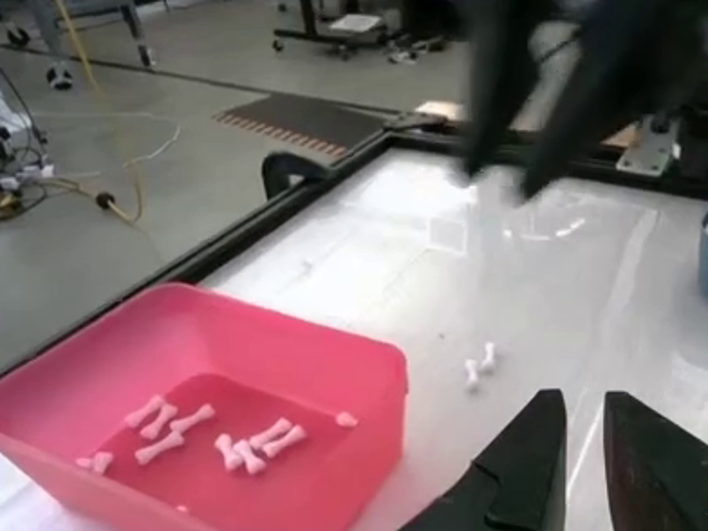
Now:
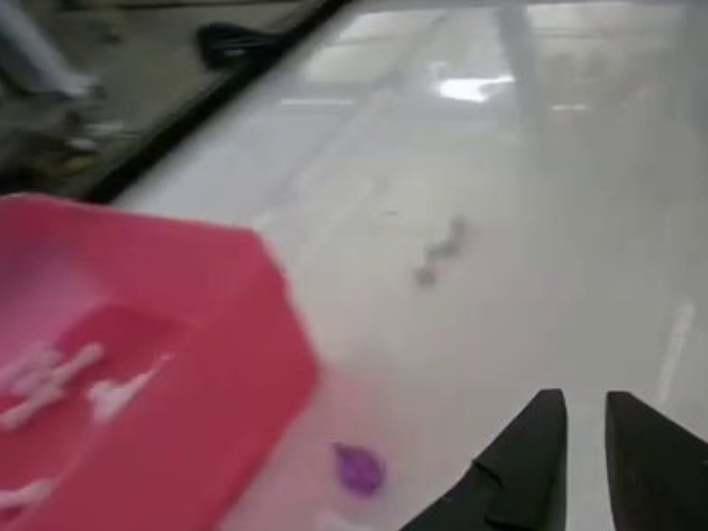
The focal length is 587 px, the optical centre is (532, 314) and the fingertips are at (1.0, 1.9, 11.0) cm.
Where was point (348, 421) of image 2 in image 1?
[424, 493]
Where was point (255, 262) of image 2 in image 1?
[393, 372]
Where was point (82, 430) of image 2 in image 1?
[205, 472]
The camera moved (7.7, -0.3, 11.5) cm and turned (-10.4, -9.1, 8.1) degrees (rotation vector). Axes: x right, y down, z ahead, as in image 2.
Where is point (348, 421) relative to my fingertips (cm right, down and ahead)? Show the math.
Match in image 1: (424, 493)
Lens distortion: small
Corrected for the turn = (424, 493) rotated by (10.4, 9.1, -8.1) degrees = (538, 386)
Disparity in x = 538 - 348 = 190 px
Pixels from centre = 538 - 532 = 6 px
Depth = (focal length · move right - pixels from centre · move ahead) / disparity = (587 · 7.7 - 6 · 11.5) / 190 = (4519.9 - 69) / 190 = 4450.9 / 190 = 23.4 cm
Right of the camera = (x - centre x) · depth / focal length = (348 - 532) · 23.4 / 587 = -7.3 cm
Down from the camera = (y - centre y) · depth / focal length = (421 - 314) · 23.4 / 587 = 4.3 cm
Offset = (right, down, depth) - fingertips = (-7.3, 4.3, 23.4) - (1.0, 1.9, 11.0) = (-8.3, 2.4, 12.4) cm
Between the fingers? no
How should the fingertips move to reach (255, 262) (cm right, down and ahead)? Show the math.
Match in image 1: (393, 372)
Lens distortion: small
Corrected for the turn = (393, 372) rotated by (10.4, 9.1, -8.1) degrees = (491, 277)
Disparity in x = 491 - 255 = 236 px
Pixels from centre = 491 - 532 = -41 px
Depth = (focal length · move right - pixels from centre · move ahead) / disparity = (587 · 7.7 - (-41) · 11.5) / 236 = (4519.9 - (-471.5)) / 236 = 4991.4 / 236 = 21.1 cm
Right of the camera = (x - centre x) · depth / focal length = (255 - 532) · 21.1 / 587 = -10.0 cm
Down from the camera = (y - centre y) · depth / focal length = (262 - 314) · 21.1 / 587 = -1.9 cm
Offset = (right, down, depth) - fingertips = (-10.0, -1.9, 21.1) - (1.0, 1.9, 11.0) = (-11.0, -3.8, 10.1) cm
Between the fingers? no
